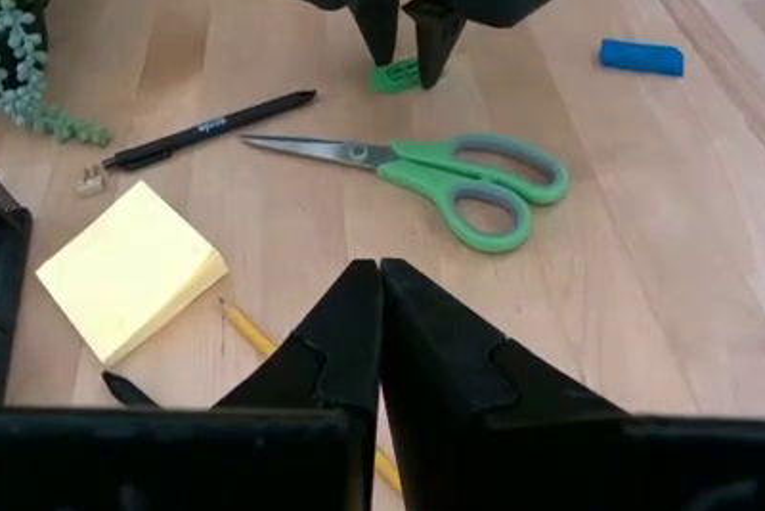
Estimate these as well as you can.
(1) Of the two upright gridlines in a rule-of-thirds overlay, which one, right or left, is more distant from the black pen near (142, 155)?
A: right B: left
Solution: A
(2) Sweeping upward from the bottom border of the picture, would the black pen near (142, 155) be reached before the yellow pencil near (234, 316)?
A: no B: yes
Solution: A
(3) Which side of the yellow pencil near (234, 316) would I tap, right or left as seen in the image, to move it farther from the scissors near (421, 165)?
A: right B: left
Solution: A
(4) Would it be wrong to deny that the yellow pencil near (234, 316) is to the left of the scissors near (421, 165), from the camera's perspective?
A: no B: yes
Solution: B
